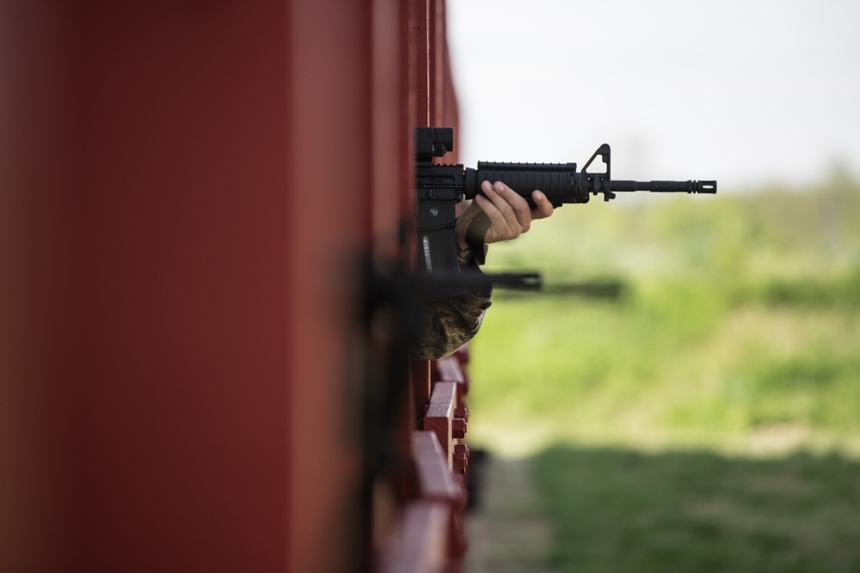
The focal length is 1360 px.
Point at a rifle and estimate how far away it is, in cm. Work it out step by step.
Position in the image: (519, 179)
Opposite edges: (418, 199), (715, 181)
Size in pixels = sqrt((715 - 418)**2 + (199 - 181)**2) = 298 px
Real size ~ 48.8 cm
Distance = focal length * real size / size in pixels = 1360 * 48.8 / 298 = 222.7 cm
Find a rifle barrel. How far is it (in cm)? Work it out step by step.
Position in the image: (666, 186)
Opposite edges: (611, 185), (715, 187)
Size in pixels = sqrt((715 - 611)**2 + (187 - 185)**2) = 104 px
Real size ~ 19.3 cm
Distance = focal length * real size / size in pixels = 1360 * 19.3 / 104 = 252.4 cm
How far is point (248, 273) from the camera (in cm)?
141.9
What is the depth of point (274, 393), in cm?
141.5
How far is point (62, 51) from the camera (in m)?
1.439
